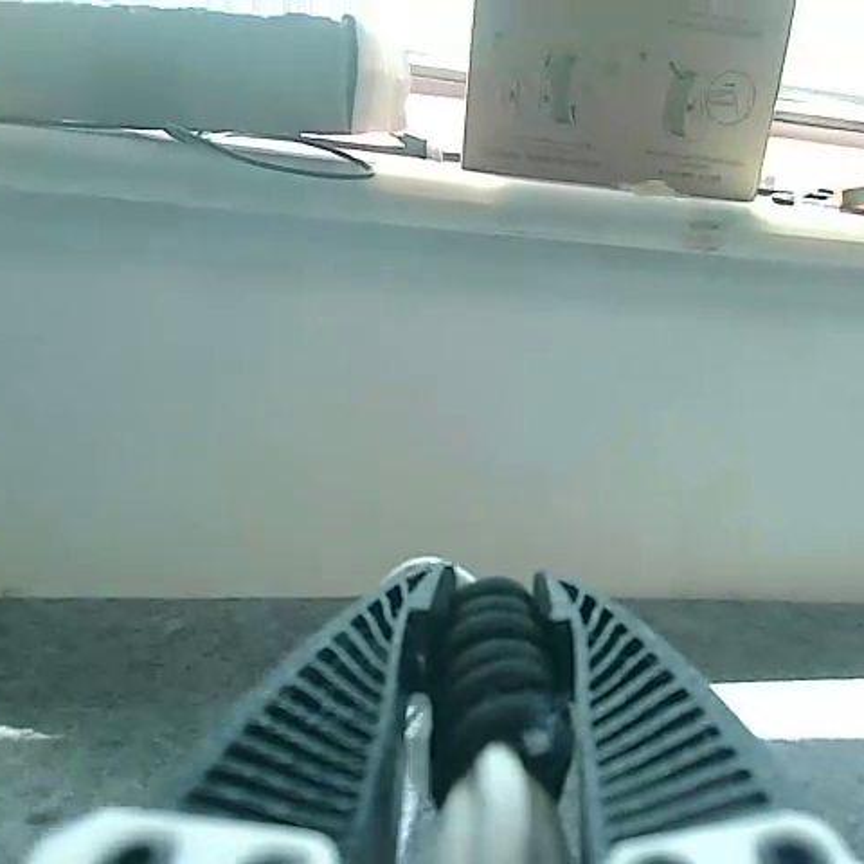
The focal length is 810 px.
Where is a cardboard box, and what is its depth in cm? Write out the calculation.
Pixel: (630, 92)
Endpoints: (468, 76), (775, 101)
Size in pixels = √((775 − 468)² + (101 − 76)²) = 308 px
Physical size ≈ 7.4 cm
Depth = focal length × physical size ÷ size in pixels = 810 × 7.4 ÷ 308 = 19.5 cm
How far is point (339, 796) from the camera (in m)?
0.086
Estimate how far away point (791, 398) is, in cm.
32.3
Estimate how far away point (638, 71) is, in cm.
19.4
